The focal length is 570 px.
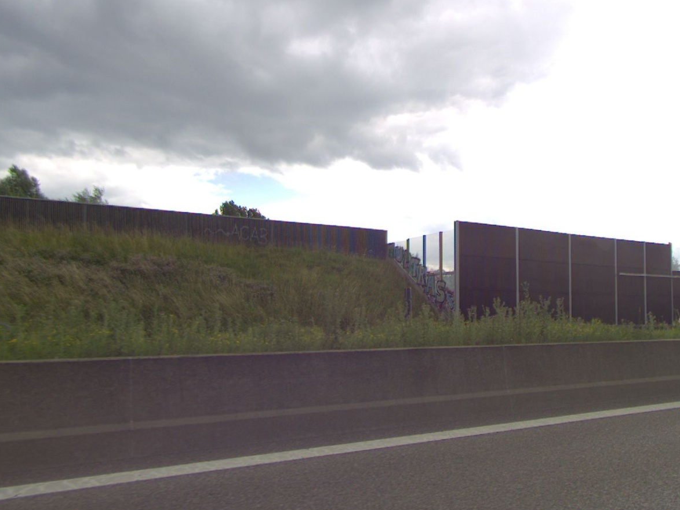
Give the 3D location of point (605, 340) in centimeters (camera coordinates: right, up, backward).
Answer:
(433, -133, -909)

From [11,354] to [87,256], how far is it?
28.1 m

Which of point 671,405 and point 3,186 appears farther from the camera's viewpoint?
point 3,186

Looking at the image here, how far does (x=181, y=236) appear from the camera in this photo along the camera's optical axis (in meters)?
36.7

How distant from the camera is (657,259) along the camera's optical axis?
44112mm

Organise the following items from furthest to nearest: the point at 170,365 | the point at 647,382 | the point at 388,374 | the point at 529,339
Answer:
the point at 647,382
the point at 529,339
the point at 388,374
the point at 170,365

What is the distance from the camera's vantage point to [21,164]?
43300 millimetres

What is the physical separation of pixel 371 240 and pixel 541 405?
36.9 m

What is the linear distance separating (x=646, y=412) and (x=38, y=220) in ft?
113

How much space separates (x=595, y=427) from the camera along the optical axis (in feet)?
21.8

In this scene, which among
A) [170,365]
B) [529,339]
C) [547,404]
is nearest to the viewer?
[170,365]

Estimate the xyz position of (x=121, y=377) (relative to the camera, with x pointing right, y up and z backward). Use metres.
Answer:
(-2.11, -1.14, -5.55)

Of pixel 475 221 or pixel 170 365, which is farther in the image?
pixel 475 221

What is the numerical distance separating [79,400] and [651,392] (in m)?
8.62

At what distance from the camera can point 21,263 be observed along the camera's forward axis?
95.1 ft

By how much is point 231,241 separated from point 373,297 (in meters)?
10.1

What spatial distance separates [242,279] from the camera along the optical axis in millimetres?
34033

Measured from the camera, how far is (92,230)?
34.0 meters

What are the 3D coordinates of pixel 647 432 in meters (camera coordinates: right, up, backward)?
(3.58, -1.98, -6.40)

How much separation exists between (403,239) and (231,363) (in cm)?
3703

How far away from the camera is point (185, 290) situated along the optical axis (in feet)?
102

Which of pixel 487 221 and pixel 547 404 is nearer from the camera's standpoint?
pixel 547 404

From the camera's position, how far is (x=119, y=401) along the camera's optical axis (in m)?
5.47
